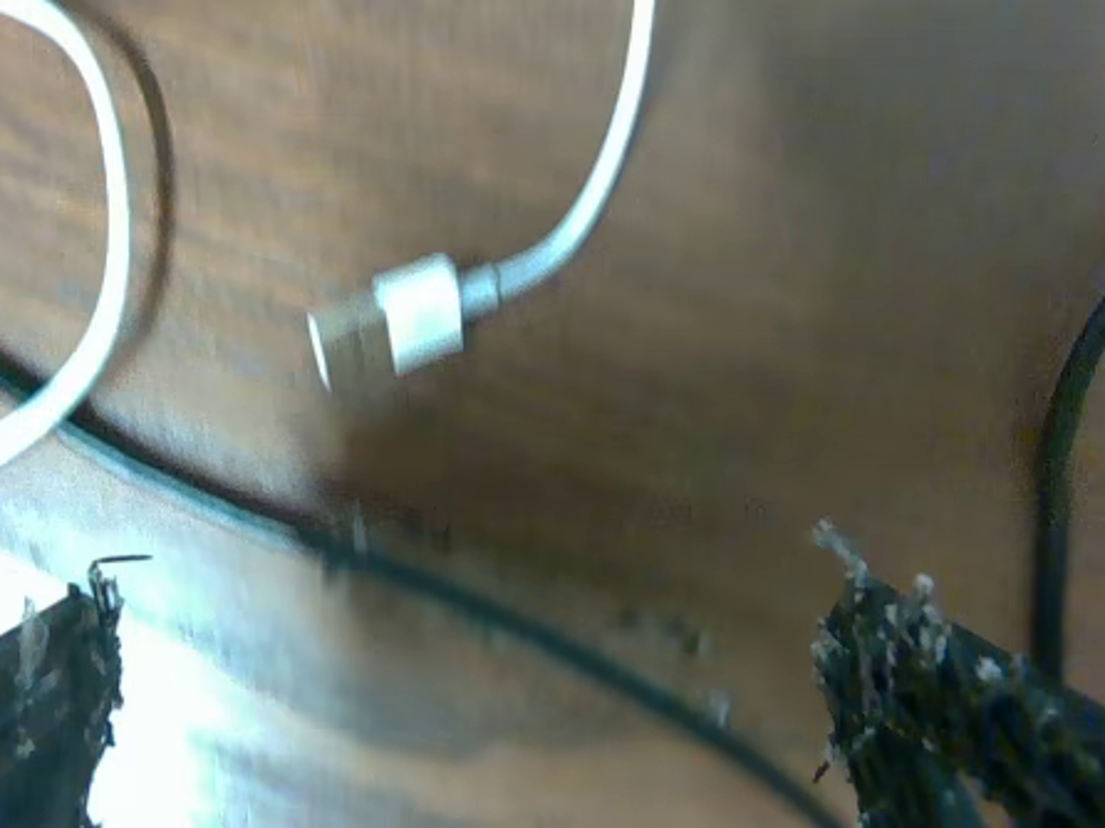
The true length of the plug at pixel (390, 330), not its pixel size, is 1.1 in.
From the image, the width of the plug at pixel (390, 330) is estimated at 0.7 in.
